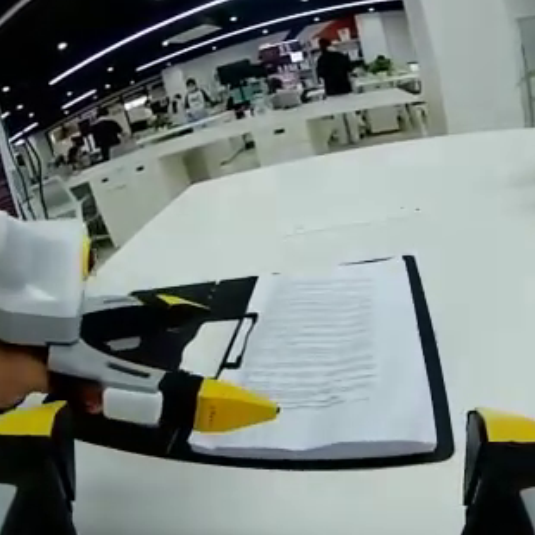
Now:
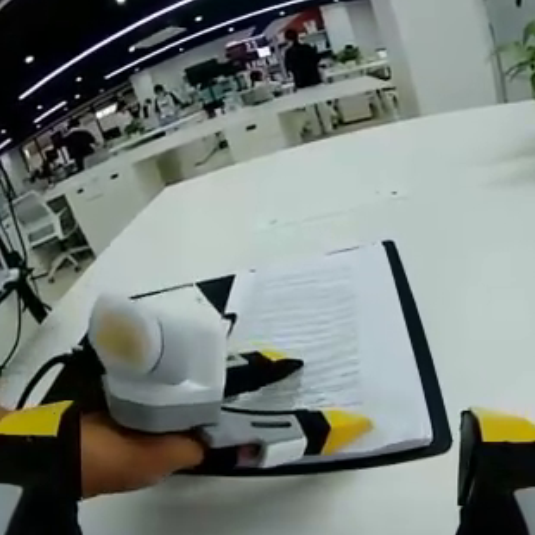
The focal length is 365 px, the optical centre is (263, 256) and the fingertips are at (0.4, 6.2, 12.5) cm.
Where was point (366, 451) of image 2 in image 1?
[373, 452]
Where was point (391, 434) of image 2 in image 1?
[398, 437]
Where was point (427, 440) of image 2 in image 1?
[431, 446]
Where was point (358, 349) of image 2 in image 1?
[373, 355]
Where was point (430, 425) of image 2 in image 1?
[435, 432]
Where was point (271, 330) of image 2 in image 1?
[290, 331]
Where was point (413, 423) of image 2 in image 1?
[419, 429]
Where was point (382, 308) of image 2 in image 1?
[398, 318]
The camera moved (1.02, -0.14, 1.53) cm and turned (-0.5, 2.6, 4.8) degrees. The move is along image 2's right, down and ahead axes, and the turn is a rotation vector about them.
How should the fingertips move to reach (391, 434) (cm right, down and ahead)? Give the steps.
Same point in image 1: (398, 437)
Lens distortion: too large to triangulate
Depth: about 23.6 cm
Right of the camera: about 9.5 cm
Down from the camera: about 13.1 cm
Offset = (right, down, depth) - fingertips = (9.5, 13.1, 23.6) - (0.4, 6.2, 12.5) = (9.1, 6.9, 11.1) cm
Between the fingers? no
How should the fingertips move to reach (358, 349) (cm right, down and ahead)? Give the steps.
Same point in image 1: (373, 355)
Lens distortion: small
Without the rotation = (373, 355) rotated by (0.5, -2.6, -4.8) degrees = (363, 342)
Shift in y = 342 - 349 = -7 px, too small to triangulate
Depth: about 32.4 cm
Right of the camera: about 8.8 cm
Down from the camera: about 8.6 cm
Offset = (right, down, depth) - fingertips = (8.8, 8.6, 32.4) - (0.4, 6.2, 12.5) = (8.4, 2.4, 19.9) cm
Between the fingers? no
